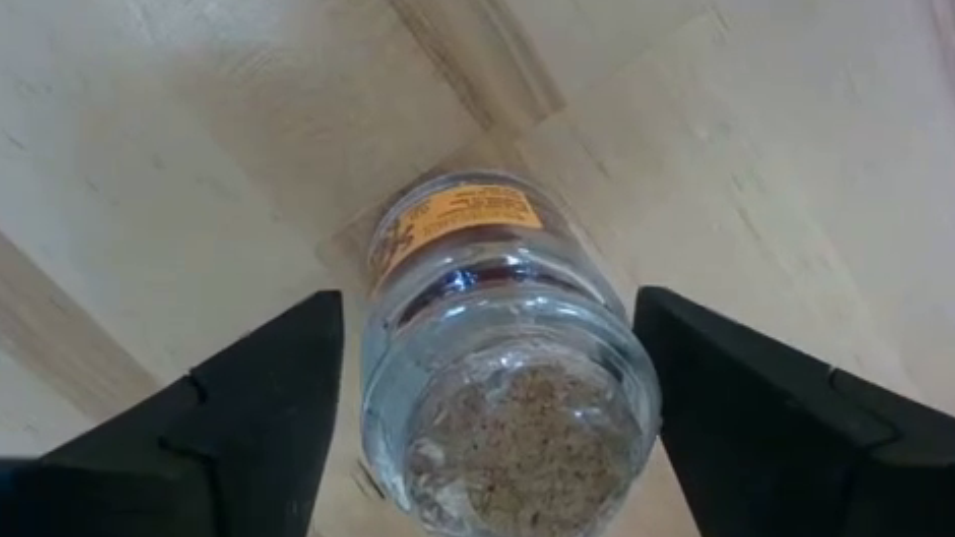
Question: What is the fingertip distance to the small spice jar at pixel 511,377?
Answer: 0.033 m

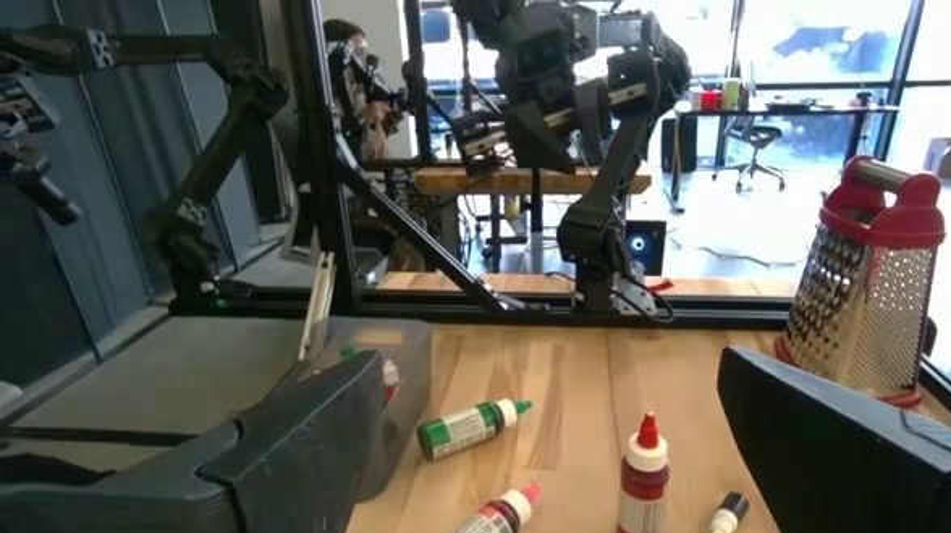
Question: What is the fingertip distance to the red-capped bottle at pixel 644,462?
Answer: 0.289 m

